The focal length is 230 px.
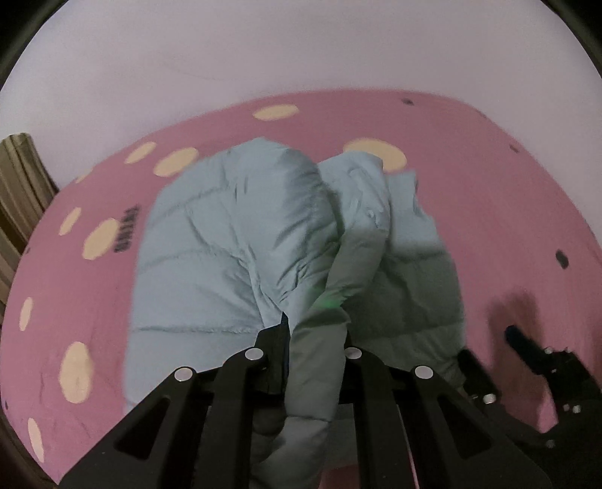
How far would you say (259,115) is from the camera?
492 mm

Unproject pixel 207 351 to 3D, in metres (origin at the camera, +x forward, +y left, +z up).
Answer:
(0.167, 0.080, -0.087)

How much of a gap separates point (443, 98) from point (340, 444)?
965 millimetres

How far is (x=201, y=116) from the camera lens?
561 millimetres

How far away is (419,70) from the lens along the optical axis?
528 millimetres

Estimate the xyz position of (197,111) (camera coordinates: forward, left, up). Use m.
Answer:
(0.567, 0.328, 0.424)

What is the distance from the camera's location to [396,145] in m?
0.373

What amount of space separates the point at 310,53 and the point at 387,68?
252 mm

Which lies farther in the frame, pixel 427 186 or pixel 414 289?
pixel 427 186

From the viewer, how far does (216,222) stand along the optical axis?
23.7 cm

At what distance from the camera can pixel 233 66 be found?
480 mm

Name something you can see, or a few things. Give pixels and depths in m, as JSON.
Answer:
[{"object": "light blue quilted puffer jacket", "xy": [225, 240], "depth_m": 0.224}, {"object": "pink bed sheet", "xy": [470, 187], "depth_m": 0.300}]

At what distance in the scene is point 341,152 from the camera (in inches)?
14.24

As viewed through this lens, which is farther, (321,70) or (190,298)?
(321,70)

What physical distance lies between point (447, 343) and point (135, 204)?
1.695ft

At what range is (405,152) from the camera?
35.8cm

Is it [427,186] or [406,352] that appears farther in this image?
[427,186]

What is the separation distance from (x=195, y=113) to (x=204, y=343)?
2.258ft
